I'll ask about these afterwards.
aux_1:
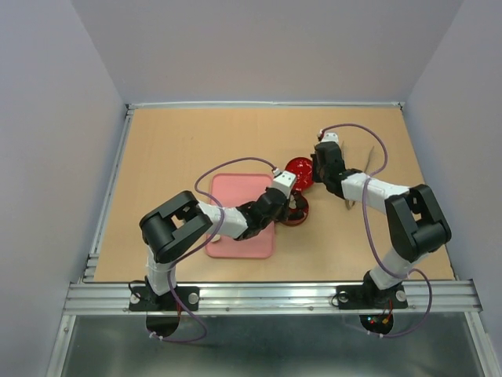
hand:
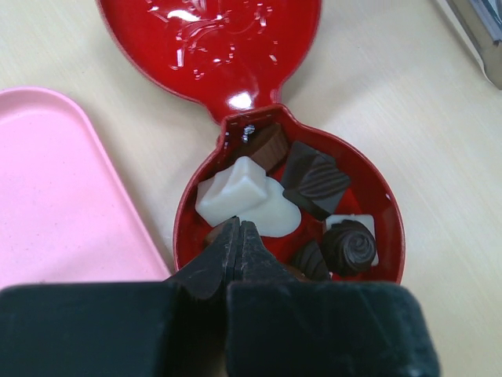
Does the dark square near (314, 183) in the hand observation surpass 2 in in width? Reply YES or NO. NO
